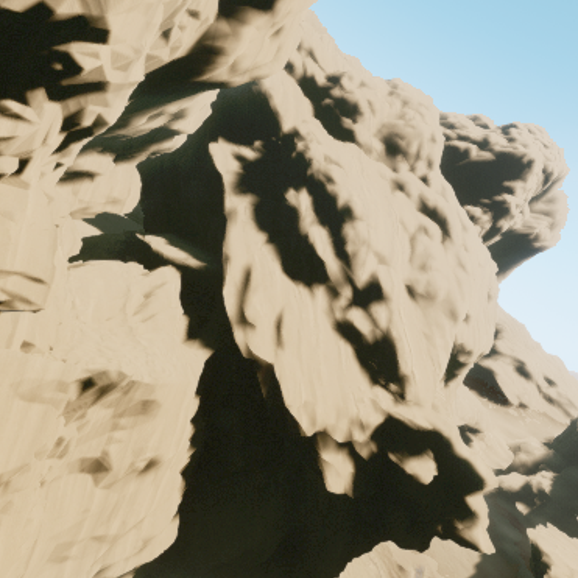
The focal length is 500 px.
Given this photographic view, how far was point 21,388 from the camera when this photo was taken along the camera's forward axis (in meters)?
15.8

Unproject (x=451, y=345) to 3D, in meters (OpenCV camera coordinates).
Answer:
(11.28, 3.81, 33.34)

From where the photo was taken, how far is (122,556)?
2308 centimetres

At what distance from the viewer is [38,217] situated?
1686 cm

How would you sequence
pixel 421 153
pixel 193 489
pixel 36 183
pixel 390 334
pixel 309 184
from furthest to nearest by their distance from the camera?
pixel 421 153
pixel 309 184
pixel 390 334
pixel 193 489
pixel 36 183

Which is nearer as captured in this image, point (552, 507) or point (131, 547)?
point (131, 547)

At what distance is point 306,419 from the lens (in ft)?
89.3

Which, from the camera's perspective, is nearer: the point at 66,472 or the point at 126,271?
the point at 66,472

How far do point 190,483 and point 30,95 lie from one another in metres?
20.1

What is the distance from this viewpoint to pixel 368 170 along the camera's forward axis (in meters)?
39.9

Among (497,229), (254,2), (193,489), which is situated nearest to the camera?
(254,2)

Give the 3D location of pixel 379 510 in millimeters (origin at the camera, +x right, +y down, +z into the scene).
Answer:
(5455, 12890, 29236)

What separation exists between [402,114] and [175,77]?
93.5ft

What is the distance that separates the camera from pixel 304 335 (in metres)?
29.7

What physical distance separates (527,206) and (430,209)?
3125 centimetres

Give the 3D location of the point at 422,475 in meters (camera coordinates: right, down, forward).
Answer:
(7.62, 10.40, 27.54)

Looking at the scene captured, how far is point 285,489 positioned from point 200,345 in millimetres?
9892

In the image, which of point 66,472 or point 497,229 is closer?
point 66,472

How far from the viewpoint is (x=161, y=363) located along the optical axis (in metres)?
22.3

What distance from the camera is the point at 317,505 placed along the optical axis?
29899 millimetres

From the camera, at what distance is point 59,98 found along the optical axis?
52.3 ft

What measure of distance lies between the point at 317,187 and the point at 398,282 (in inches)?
353

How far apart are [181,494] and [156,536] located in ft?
6.87
